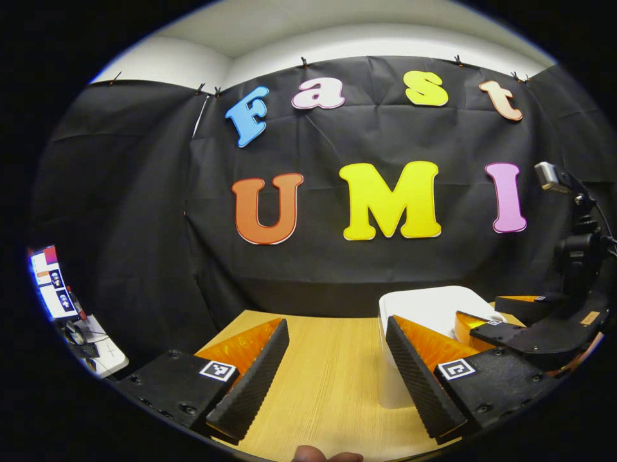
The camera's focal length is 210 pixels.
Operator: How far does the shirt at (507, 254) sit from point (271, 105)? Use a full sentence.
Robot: I can't find the shirt in this picture.
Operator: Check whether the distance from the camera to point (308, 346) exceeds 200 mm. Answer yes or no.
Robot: yes
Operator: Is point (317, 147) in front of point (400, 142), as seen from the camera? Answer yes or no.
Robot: no
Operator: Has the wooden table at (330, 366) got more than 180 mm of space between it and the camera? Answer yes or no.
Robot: yes
